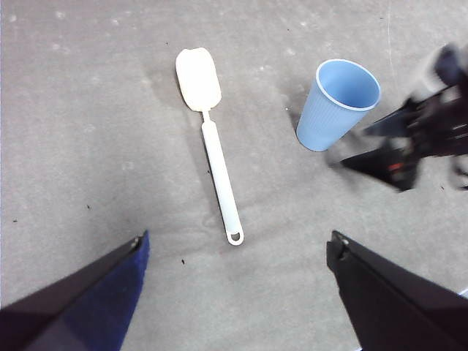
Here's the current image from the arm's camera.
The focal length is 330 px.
In centimetres, how far is the handle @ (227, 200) from the fingertips along x, y and z, given camera axes x right, y down, z forward? Positive values mean it lies in that axis's positive direction from the fingertips.
(-1.5, 0.3, 26.6)
Estimate the position of the cup with respect to the gripper's fingertips: three numbers x, y, z in centimetres, camera axes x right, y down, z forward.
(13.8, -13.7, 30.0)
